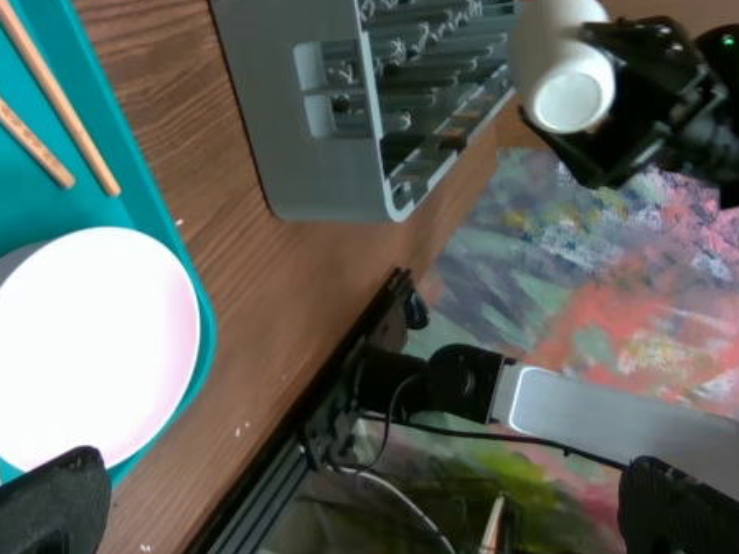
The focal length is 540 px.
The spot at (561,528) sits 151 centimetres from the camera.
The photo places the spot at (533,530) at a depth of 156 centimetres.
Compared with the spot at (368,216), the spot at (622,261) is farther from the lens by 59 centimetres.
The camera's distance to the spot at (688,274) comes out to 94 centimetres.
